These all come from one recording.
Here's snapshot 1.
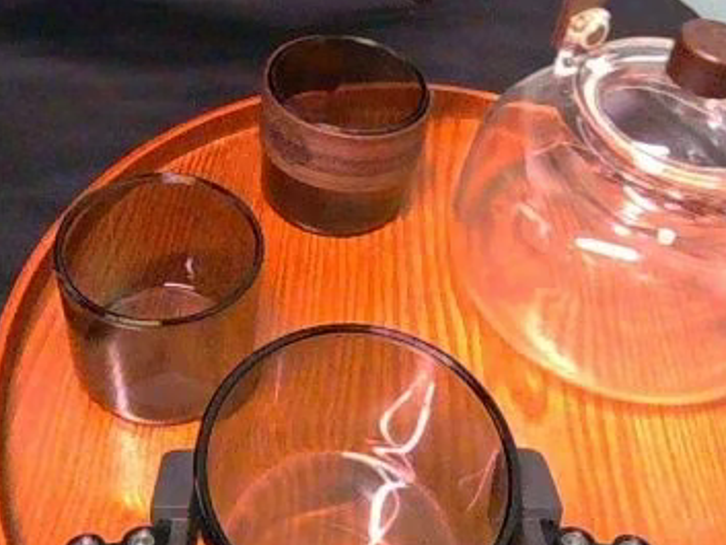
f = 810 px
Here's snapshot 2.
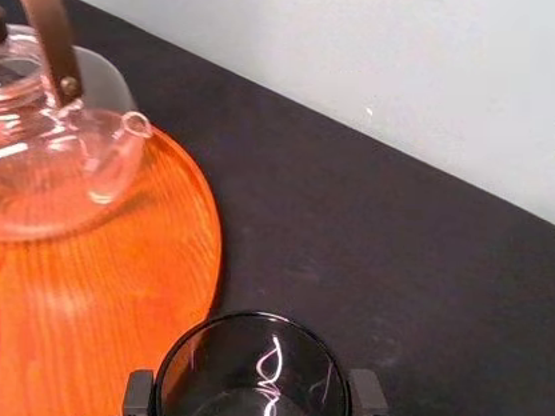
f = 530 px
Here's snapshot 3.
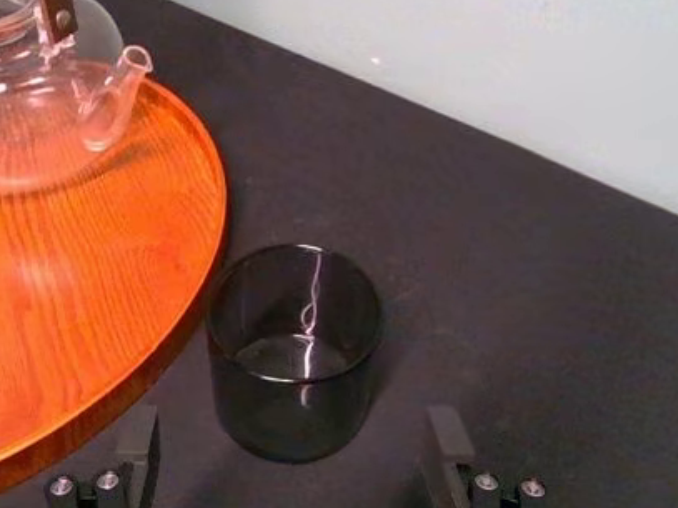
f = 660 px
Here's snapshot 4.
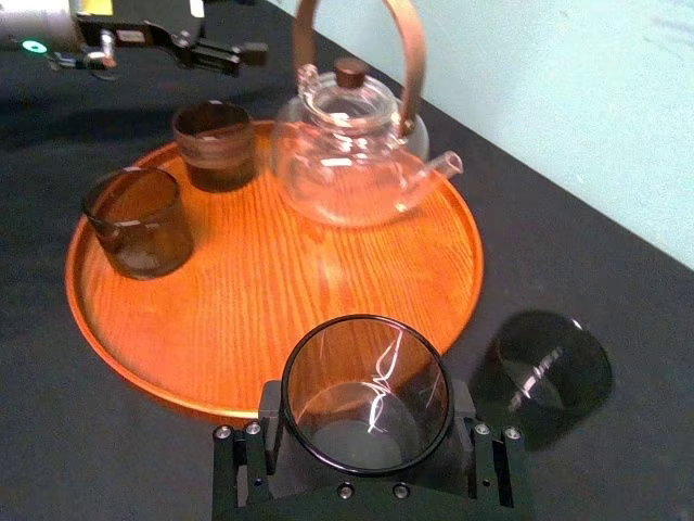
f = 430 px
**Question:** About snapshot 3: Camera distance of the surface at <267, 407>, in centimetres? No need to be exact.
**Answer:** 23 cm

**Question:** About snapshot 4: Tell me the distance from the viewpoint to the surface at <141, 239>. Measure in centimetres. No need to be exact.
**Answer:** 30 cm

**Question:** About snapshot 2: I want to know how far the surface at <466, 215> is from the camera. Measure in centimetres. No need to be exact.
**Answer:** 34 cm

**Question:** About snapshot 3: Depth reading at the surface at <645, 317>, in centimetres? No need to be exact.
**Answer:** 32 cm

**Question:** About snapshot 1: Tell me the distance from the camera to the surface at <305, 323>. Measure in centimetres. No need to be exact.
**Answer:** 32 cm

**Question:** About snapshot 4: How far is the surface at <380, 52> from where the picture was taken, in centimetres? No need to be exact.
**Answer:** 61 cm

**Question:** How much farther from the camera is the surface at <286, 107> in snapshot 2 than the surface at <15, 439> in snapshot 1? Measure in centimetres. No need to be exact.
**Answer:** 16 cm

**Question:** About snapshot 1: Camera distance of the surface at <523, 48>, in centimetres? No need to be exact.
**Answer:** 47 cm

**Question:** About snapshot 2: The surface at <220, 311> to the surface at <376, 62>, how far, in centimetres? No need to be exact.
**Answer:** 20 cm

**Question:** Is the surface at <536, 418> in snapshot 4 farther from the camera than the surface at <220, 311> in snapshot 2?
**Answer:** nope

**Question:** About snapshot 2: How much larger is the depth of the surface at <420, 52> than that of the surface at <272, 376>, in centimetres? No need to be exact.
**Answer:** 14 cm

